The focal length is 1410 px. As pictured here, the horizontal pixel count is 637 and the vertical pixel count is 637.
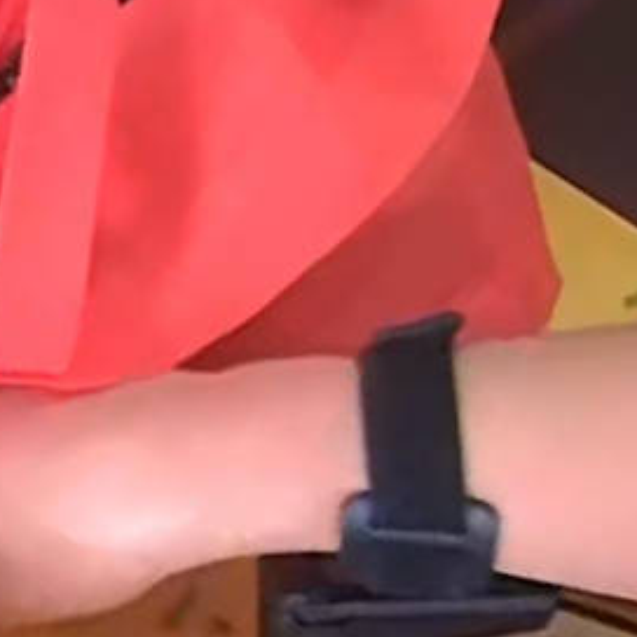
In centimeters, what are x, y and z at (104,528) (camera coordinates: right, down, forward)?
(-5.0, 4.9, 32.6)

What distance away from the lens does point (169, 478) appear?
325 mm

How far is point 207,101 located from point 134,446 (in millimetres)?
90

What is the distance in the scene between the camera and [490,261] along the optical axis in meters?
0.464

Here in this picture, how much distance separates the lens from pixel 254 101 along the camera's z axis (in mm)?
357

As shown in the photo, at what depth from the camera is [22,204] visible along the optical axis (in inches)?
12.70

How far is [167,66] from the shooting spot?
1.147 feet

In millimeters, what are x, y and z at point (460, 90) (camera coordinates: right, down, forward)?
(38, -62, 389)

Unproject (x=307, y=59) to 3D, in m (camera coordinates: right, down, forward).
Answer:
(-0.003, -0.065, 0.356)

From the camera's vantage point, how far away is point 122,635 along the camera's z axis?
419mm

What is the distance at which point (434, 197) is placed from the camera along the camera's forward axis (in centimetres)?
45.5

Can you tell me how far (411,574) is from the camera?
327 mm

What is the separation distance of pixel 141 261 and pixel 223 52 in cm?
5.8

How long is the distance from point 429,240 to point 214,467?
162mm

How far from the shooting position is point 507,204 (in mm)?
462

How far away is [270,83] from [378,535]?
11.6 cm
